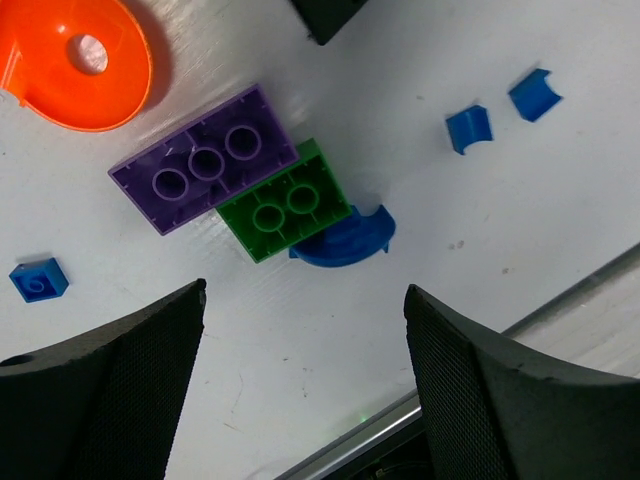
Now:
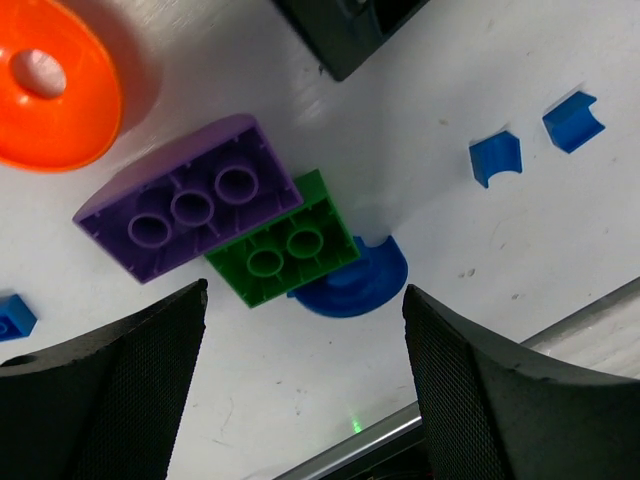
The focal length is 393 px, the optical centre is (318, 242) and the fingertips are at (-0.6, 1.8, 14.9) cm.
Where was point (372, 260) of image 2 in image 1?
[363, 222]
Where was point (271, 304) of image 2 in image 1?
[275, 261]
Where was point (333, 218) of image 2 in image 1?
[326, 174]
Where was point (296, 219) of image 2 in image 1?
[294, 176]
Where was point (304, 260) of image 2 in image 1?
[302, 216]
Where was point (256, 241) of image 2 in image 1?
[260, 197]
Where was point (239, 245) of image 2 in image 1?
[246, 199]
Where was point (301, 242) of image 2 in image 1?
[299, 199]
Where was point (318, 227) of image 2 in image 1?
[314, 184]
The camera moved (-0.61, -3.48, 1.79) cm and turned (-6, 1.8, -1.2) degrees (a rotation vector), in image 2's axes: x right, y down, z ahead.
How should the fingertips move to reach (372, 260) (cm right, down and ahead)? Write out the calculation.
In image 1: (363, 222)
Lens distortion: small
Corrected for the turn = (363, 222) rotated by (6, -1.8, 1.2) degrees = (352, 181)
Disparity in y = 181 - 260 = -79 px
Pixels from centre = 181 - 242 = -61 px
Depth = (focal length · move down - pixels from centre · move ahead) / disparity = (393 · (-3.48) - (-61) · 1.79) / (-79) = (-1367.64 - (-109.19)) / (-79) = -1258.45 / (-79) = 15.9 cm
Right of the camera = (x - centre x) · depth / focal length = (372 - 318) · 15.9 / 393 = 2.2 cm
Down from the camera = (y - centre y) · depth / focal length = (260 - 242) · 15.9 / 393 = 0.7 cm
Offset = (right, down, depth) - fingertips = (2.2, 0.7, 15.9) - (-0.6, 1.8, 14.9) = (2.8, -1.1, 1.0) cm
If I closed now, would that point be between the fingertips? maybe
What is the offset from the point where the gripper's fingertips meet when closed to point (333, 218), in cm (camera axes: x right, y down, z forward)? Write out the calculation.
In image 1: (326, 174)
Lens distortion: small
Corrected for the turn = (326, 174) rotated by (6, -1.8, 1.2) degrees = (316, 131)
Disparity in y = 131 - 218 = -87 px
Pixels from centre = 131 - 242 = -111 px
Depth = (focal length · move down - pixels from centre · move ahead) / disparity = (393 · (-3.48) - (-111) · 1.79) / (-87) = (-1367.64 - (-198.69)) / (-87) = -1168.95 / (-87) = 13.4 cm
Right of the camera = (x - centre x) · depth / focal length = (333 - 318) · 13.4 / 393 = 0.5 cm
Down from the camera = (y - centre y) · depth / focal length = (218 - 242) · 13.4 / 393 = -0.8 cm
Offset = (right, down, depth) - fingertips = (0.5, -0.8, 13.4) - (-0.6, 1.8, 14.9) = (1.1, -2.6, -1.5) cm
If I closed now, would that point be between the fingertips? no
